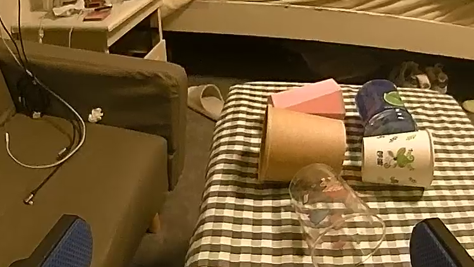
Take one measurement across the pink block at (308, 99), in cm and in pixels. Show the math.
Actual span ≈ 9.8 cm
Opposite edges: (269, 99), (342, 99)
Span in pixels = 342 - 269 = 73 px
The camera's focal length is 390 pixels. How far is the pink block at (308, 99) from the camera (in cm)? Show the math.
Depth = focal length × actual span / span in pixels = 390 × 9.8 / 73 = 52.4 cm
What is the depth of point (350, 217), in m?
0.384
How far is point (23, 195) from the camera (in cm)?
67.1
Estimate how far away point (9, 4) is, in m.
1.044
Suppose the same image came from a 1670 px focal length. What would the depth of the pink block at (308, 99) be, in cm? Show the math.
Depth = focal length × actual span / span in pixels = 1670 × 9.8 / 73 = 224.2 cm
